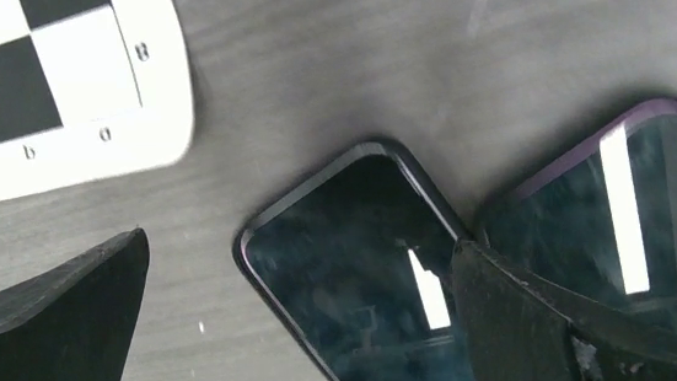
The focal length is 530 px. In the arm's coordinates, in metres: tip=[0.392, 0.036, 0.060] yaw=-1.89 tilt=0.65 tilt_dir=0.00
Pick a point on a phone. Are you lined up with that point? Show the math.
Phone: at (344, 248)
Going straight down, the gripper lands at: (323, 208)
Gap right in the picture ≈ 0.008 m
Gap up in the picture ≈ -0.013 m
Picture right, in the arm's axes = (cos(yaw), sin(yaw)) = (cos(-1.89), sin(-1.89)) = (-0.314, -0.949)
Picture up, in the arm's axes = (-sin(yaw), cos(yaw)) = (0.949, -0.314)
Move = gap right × picture right + gap up × picture up = 0.008 × (-0.314, -0.949) + (-0.013) × (0.949, -0.314) = (-0.015, -0.004) m
Goal = tip + move = (0.392, 0.036) + (-0.015, -0.004) = (0.377, 0.032) m
Length of the move = √((-0.015)² + (-0.004)²) = 0.016 m
Lined up (within 0.02 m)? 0.016 < 0.02, so yes
